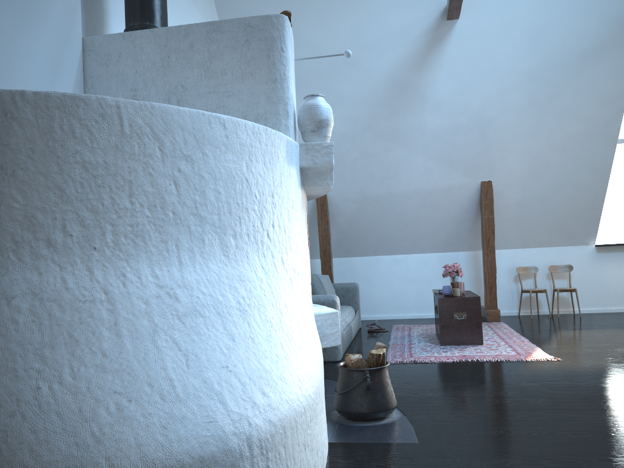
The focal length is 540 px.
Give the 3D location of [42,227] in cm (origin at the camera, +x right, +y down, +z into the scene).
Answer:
(-91, -2, 183)

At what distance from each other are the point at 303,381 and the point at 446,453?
0.91 meters

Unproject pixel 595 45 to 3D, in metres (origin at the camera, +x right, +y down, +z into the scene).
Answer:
(3.11, -2.07, 5.93)

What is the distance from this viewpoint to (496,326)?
669cm

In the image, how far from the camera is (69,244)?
185 centimetres

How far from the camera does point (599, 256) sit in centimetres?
760

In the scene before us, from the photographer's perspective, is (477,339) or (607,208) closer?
(477,339)

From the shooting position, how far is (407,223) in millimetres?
7690

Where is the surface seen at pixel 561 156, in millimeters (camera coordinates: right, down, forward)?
(3144, -971, 6809)

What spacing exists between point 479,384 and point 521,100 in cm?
388

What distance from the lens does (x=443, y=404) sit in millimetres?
3419

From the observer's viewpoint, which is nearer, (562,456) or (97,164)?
(97,164)

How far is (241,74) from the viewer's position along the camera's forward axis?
2.95 meters

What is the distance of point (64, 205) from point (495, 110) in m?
5.74

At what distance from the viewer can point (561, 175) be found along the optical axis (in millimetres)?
6970

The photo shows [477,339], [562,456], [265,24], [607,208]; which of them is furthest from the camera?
[607,208]

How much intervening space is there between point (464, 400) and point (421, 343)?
2.24 metres

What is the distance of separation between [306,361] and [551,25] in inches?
204

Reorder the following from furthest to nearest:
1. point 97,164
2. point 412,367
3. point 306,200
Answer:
point 412,367 > point 306,200 > point 97,164

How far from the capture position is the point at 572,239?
7593 millimetres

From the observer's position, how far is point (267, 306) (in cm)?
226

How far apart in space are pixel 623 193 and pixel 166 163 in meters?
23.9

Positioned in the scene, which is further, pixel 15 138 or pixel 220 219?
pixel 220 219
